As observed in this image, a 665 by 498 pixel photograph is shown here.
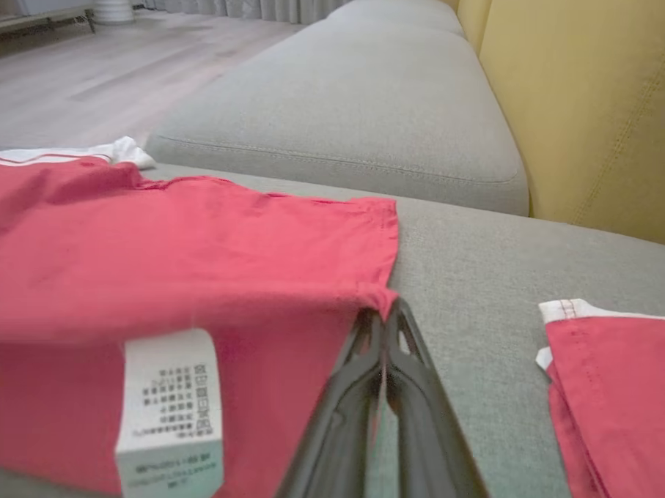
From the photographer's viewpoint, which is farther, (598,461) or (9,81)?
(9,81)

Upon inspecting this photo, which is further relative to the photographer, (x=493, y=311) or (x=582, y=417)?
(x=493, y=311)

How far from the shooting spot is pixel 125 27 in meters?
2.787

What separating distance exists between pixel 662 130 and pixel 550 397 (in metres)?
0.338

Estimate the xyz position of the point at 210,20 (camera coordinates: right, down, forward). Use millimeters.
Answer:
(-953, -1806, 3116)

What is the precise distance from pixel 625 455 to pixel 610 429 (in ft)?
0.038

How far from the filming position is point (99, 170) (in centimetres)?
30.2

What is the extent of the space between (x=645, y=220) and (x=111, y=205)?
0.524m

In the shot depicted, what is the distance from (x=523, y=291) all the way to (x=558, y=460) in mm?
112

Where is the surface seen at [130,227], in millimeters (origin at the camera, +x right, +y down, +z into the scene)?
(-133, -14, 259)

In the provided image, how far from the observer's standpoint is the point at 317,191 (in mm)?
338

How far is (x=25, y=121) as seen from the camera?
4.738ft

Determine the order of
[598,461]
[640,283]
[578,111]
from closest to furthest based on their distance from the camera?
[598,461] < [640,283] < [578,111]

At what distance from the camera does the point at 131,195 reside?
0.296 m

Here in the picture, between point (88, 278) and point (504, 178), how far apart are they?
455mm

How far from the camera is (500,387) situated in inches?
6.58

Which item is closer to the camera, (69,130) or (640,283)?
(640,283)

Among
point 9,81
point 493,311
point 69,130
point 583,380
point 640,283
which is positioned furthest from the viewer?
point 9,81

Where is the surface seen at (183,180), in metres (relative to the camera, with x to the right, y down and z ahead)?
(-0.118, -0.054, 0.314)

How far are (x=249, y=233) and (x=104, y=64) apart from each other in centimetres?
227.0

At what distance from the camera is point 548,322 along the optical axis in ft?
0.584

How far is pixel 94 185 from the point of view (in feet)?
0.983

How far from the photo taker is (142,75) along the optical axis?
188.6cm
